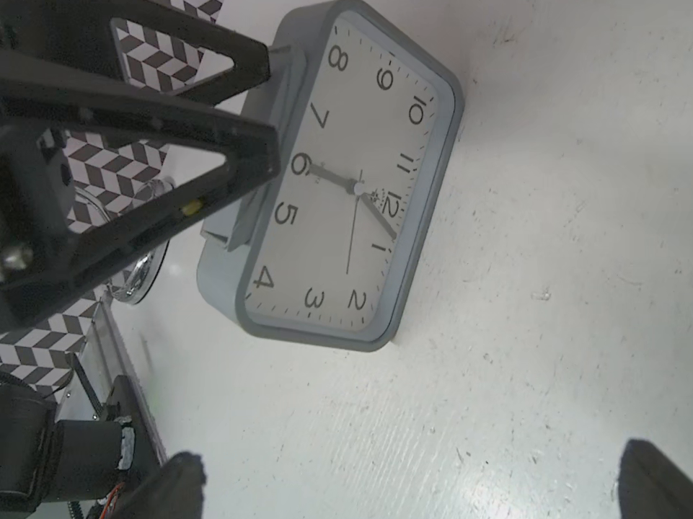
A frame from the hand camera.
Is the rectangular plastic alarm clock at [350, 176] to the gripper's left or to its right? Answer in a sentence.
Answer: The rectangular plastic alarm clock at [350, 176] lies to the gripper's left.
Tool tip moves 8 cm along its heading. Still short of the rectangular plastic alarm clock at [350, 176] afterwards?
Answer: Yes.
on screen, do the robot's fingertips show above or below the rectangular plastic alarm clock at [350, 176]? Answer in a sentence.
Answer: In the photo, the robot's fingertips are below the rectangular plastic alarm clock at [350, 176].
